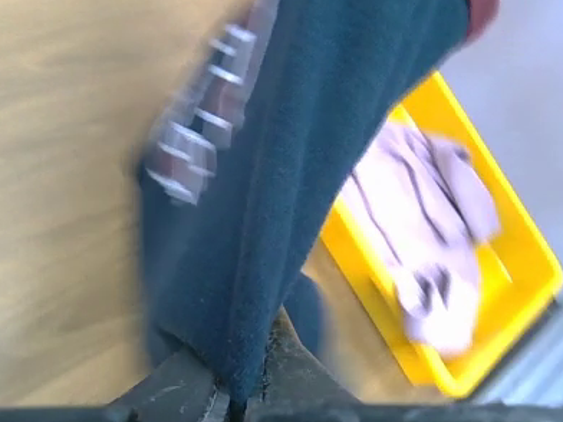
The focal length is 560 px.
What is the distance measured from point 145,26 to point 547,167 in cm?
49.4

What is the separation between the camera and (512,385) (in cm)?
62.7

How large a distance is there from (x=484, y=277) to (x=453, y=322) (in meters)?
0.136

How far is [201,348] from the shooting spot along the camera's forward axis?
0.101 m

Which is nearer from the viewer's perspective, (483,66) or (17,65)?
(17,65)

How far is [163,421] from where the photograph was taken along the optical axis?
0.068 meters

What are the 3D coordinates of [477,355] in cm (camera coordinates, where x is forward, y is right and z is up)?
(54.7, 19.3, -14.3)

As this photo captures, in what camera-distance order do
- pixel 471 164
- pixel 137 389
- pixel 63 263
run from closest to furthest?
pixel 137 389 < pixel 63 263 < pixel 471 164

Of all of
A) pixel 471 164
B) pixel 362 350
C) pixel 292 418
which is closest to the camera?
pixel 292 418

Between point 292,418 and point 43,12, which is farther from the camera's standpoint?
point 43,12

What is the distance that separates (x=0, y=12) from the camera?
488 mm

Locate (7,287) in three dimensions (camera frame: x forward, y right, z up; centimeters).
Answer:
(40.8, -20.2, -5.7)

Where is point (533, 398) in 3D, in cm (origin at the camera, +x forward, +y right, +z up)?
(63.6, 29.1, -21.6)

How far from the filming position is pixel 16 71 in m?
0.475

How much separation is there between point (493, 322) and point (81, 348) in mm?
424

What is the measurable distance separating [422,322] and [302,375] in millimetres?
442

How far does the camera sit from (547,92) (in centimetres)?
65.7

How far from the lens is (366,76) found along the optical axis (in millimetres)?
132

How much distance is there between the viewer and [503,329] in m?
0.580

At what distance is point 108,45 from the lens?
53.0 cm

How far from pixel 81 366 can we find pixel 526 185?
57.3 cm

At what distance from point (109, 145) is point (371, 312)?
29.3 cm

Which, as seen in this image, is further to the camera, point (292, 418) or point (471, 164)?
point (471, 164)
